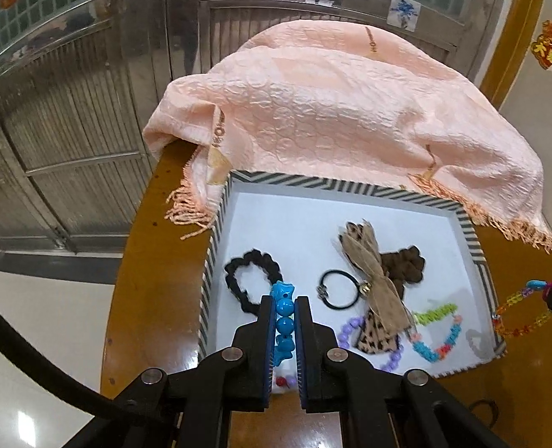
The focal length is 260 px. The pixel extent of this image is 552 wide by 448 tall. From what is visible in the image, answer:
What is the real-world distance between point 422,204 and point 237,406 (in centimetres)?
34.7

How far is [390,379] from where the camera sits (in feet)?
0.204

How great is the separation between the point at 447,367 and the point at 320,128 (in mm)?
333

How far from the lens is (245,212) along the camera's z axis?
304mm

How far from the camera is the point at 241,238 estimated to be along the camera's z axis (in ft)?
0.927

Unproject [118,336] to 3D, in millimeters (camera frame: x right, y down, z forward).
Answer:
(-161, 111, 209)

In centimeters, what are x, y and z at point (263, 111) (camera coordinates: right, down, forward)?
(-1.7, -14.6, 31.3)

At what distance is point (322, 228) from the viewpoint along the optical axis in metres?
0.300

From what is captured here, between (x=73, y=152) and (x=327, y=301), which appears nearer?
(x=327, y=301)

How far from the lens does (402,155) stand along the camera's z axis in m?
0.355

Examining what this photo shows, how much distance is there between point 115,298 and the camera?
233mm

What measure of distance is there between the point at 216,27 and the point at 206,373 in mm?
626

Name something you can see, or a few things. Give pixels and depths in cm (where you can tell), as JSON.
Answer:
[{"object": "black scrunchie", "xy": [246, 282], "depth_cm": 25.4}, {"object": "tan bow", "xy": [375, 279], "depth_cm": 23.5}, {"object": "brown scrunchie", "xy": [406, 267], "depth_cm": 25.5}, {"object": "black hair tie", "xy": [339, 290]}, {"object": "clear multicoloured bead bracelet", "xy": [520, 313]}, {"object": "blue bead bracelet", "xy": [284, 326]}]

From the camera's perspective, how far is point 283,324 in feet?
0.379

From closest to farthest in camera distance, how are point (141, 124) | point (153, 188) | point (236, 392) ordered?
point (236, 392), point (153, 188), point (141, 124)

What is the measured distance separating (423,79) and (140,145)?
2.466ft

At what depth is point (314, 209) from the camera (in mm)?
315

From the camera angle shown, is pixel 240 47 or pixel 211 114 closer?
pixel 211 114
